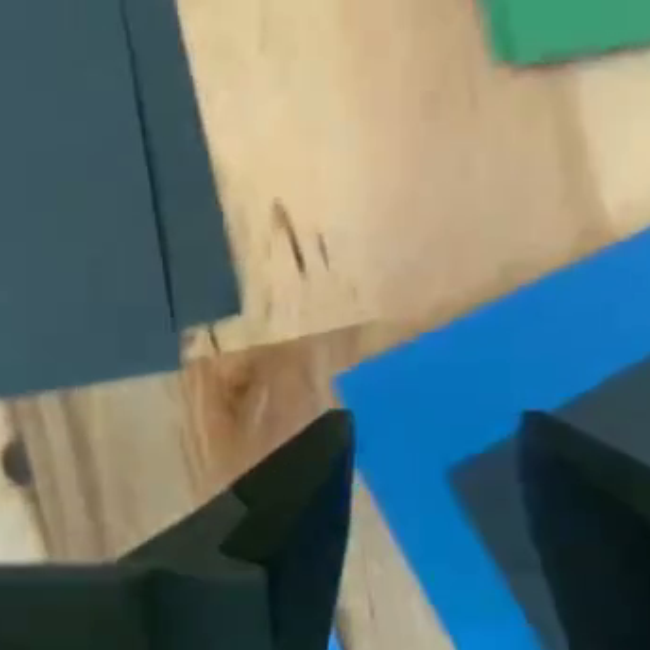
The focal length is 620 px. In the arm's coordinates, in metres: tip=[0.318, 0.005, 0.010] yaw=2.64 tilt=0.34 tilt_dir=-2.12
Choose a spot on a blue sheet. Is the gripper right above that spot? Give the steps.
Blue sheet: pixel (437, 397)
Going straight down, the gripper lands at: (440, 431)
Offset right in the image ≈ 0.000 m
Offset up in the image ≈ 0.007 m
Image right, in the arm's axes = (cos(yaw), sin(yaw)) = (cos(2.64), sin(2.64)) = (-0.877, 0.481)
Image up, in the arm's axes = (-sin(yaw), cos(yaw)) = (-0.481, -0.877)
Move = offset right × image right + offset up × image up = 0.000 × (-0.877, 0.481) + 0.007 × (-0.481, -0.877) = (-0.003, -0.006) m
Goal = tip + move = (0.318, 0.005) + (-0.003, -0.006) = (0.315, -0.001) m
Length of the move = √((-0.003)² + (-0.006)²) = 0.007 m
Lined up (within 0.02 m)? 0.007 < 0.02, so yes
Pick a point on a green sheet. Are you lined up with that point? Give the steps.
Green sheet: pixel (543, 29)
Going straight down, the gripper lands at: (440, 431)
Offset right in the image ≈ 0.023 m
Offset up in the image ≈ 0.085 m
Image right, in the arm's axes = (cos(yaw), sin(yaw)) = (cos(2.64), sin(2.64)) = (-0.877, 0.481)
Image up, in the arm's axes = (-sin(yaw), cos(yaw)) = (-0.481, -0.877)
Move = offset right × image right + offset up × image up = 0.023 × (-0.877, 0.481) + 0.085 × (-0.481, -0.877) = (-0.061, -0.063) m
Goal = tip + move = (0.318, 0.005) + (-0.061, -0.063) = (0.257, -0.058) m
Length of the move = √((-0.061)² + (-0.063)²) = 0.088 m
Lined up (within 0.02 m)? 0.088 ≥ 0.02, so no
